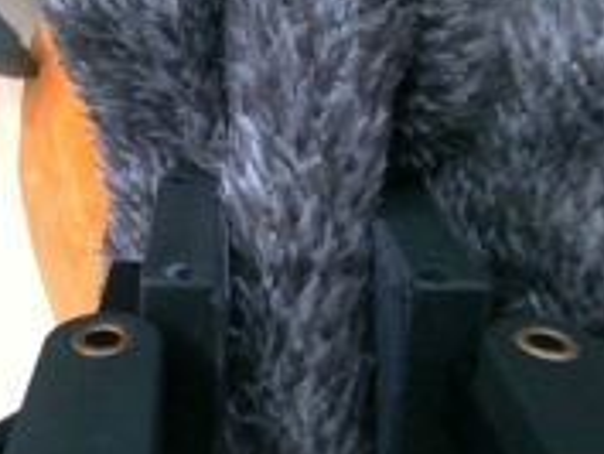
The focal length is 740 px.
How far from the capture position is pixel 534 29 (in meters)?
0.089

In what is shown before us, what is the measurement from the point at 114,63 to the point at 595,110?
55 mm

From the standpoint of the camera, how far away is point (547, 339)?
0.074m

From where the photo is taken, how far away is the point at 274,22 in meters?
0.079

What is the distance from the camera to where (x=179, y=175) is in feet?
0.298

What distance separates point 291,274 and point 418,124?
0.024m

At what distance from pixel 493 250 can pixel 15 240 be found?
0.172 m

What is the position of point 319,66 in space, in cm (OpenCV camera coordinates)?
(0.2, -1.7, 7.9)

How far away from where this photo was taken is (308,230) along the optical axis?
81 mm

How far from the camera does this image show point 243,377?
8.3 centimetres

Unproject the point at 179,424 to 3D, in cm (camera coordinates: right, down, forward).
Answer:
(-1.2, 2.0, 7.5)

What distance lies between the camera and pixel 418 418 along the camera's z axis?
7.8cm

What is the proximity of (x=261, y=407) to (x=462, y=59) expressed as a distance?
45 mm

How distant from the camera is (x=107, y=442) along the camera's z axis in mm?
56

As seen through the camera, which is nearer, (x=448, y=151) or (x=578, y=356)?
(x=578, y=356)

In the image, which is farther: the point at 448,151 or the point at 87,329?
the point at 448,151

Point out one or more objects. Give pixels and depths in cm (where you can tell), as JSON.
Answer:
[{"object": "cloth", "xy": [540, 131], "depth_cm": 9.0}, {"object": "orange ball", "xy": [63, 158]}]
